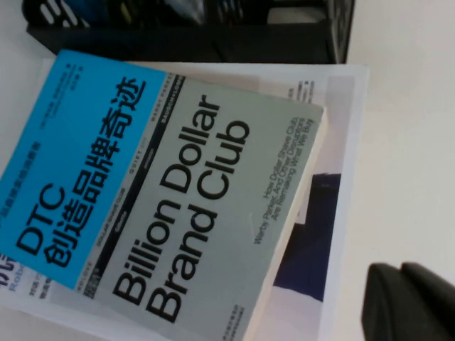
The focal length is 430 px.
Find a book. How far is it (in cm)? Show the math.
Position in the image: (133, 241)
Endpoints: (110, 306), (190, 80)
Span in pixels = sqrt((190 - 110)^2 + (306 - 80)^2) = 240 px
Physical span ≈ 16.9 cm
Depth = focal length * physical span / span in pixels = 430 * 16.9 / 240 = 30.3 cm
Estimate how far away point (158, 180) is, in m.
0.304
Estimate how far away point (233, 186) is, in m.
0.286
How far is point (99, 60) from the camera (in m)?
0.346
